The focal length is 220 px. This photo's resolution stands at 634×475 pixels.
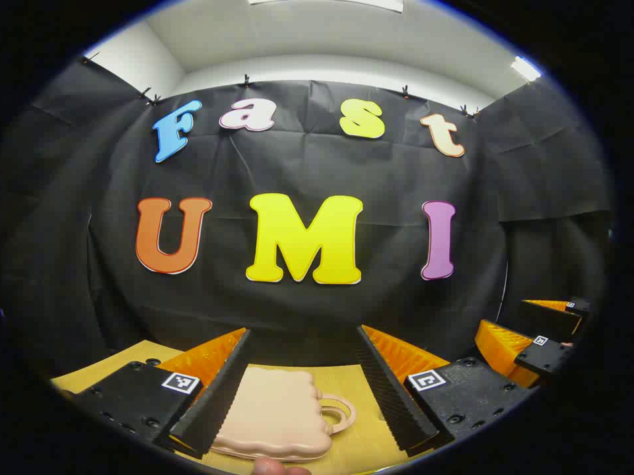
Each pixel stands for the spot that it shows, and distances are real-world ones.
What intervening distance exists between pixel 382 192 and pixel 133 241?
88.7cm

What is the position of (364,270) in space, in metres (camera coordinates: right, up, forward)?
(0.138, -0.110, 0.593)

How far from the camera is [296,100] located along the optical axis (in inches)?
25.43

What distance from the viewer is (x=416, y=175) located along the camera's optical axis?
64.5 centimetres

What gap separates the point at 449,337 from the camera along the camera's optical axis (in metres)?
0.596

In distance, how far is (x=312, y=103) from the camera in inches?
25.46

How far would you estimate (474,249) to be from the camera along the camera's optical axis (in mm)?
627

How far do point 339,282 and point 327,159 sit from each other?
1.401 ft

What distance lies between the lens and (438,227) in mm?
623

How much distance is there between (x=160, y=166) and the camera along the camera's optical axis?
581mm

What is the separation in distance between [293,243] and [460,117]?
0.994m

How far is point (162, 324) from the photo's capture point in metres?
0.521

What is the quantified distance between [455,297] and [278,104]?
104.3 centimetres

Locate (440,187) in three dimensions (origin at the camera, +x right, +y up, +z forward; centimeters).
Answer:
(44.6, 20.4, 64.5)

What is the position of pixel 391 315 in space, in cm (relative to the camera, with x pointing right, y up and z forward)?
(23.8, -27.5, 58.9)

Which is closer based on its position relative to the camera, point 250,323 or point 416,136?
point 250,323

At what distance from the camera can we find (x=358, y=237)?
1.973 feet

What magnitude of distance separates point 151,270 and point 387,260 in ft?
2.533

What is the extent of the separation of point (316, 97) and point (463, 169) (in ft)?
2.174

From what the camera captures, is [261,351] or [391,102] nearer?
[261,351]
